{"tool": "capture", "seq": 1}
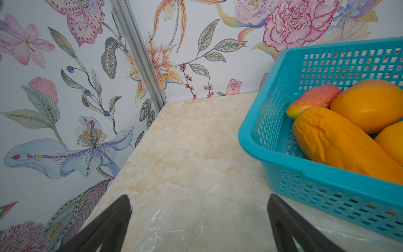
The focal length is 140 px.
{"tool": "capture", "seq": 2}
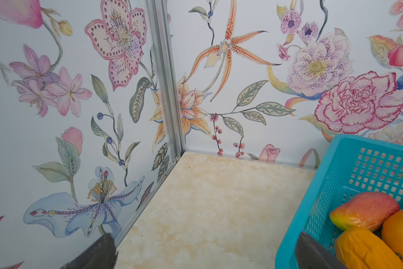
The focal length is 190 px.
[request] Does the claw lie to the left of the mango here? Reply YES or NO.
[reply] YES
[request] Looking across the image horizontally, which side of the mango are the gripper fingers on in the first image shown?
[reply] left
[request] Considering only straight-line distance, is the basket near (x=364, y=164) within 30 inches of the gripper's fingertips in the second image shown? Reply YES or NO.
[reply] YES
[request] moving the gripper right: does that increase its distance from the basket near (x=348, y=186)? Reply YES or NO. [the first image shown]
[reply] NO
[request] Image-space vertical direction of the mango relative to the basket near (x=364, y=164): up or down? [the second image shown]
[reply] down
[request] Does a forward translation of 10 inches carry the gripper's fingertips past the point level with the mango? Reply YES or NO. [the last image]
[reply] YES
